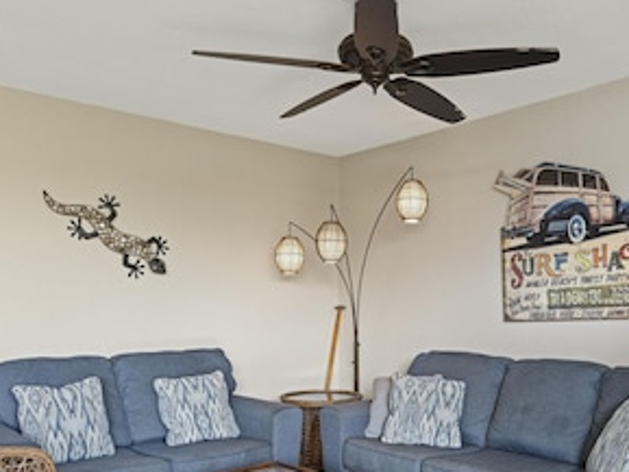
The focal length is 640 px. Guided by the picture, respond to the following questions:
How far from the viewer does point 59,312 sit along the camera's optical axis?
3975mm

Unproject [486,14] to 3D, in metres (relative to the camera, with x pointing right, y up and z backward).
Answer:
(0.75, 0.93, -2.84)

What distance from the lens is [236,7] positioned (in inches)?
113

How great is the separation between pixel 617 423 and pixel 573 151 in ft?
5.63

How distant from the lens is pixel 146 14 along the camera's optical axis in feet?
9.82

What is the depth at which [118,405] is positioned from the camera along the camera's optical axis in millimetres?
3714

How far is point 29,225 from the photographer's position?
12.9ft

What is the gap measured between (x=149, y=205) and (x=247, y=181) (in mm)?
817

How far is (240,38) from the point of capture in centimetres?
316

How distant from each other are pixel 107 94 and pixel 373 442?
2562 millimetres

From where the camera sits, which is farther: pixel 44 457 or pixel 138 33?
pixel 138 33

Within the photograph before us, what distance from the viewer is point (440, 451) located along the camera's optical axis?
131 inches

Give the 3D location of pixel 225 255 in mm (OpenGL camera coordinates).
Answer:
(-625, -161, -4730)

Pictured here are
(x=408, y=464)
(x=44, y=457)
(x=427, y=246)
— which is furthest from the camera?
(x=427, y=246)

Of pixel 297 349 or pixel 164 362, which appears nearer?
pixel 164 362

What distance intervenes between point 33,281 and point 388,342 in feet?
8.08

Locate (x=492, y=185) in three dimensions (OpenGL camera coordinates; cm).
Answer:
(118, 32, -421)

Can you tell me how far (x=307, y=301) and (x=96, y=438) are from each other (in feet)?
7.13

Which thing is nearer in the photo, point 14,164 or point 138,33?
point 138,33

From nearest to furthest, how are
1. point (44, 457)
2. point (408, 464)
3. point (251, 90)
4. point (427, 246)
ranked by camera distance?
1. point (44, 457)
2. point (408, 464)
3. point (251, 90)
4. point (427, 246)

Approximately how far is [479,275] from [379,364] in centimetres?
120

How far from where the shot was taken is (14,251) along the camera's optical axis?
12.7 feet

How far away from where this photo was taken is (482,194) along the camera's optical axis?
169 inches
